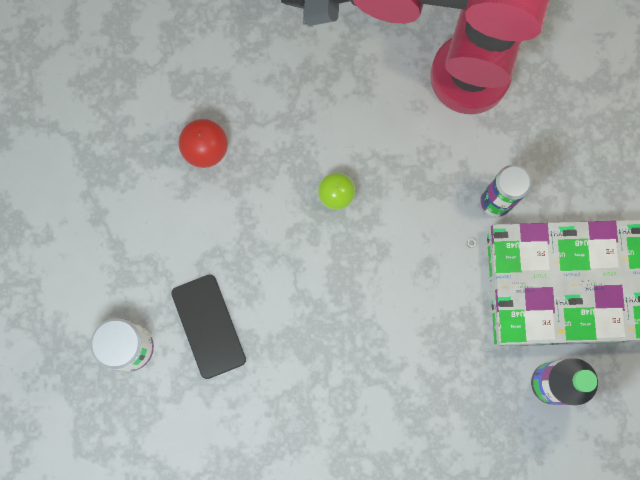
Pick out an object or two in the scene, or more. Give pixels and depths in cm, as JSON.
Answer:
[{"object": "can", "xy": [506, 190], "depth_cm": 129.0}]

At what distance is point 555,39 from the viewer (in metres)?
1.475

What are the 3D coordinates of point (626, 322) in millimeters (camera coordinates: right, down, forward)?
(469, 126, 1337)

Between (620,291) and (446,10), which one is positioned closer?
(620,291)

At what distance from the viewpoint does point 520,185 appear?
4.238 feet

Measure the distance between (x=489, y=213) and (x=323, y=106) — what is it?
0.325 metres

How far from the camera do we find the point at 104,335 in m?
1.273

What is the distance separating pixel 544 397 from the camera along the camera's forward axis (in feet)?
4.342

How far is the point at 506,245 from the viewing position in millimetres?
1358

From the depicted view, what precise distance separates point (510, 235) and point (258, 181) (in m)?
0.413

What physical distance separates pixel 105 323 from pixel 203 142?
0.317 meters

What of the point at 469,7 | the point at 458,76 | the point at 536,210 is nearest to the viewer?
the point at 469,7

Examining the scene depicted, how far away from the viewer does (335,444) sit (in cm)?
135.4

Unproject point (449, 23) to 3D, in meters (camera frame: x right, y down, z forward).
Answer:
(0.219, -0.367, 1.480)

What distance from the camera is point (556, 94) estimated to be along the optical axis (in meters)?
1.458

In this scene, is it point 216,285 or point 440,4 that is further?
point 216,285

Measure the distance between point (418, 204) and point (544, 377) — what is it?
339mm

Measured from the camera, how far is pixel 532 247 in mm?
1357
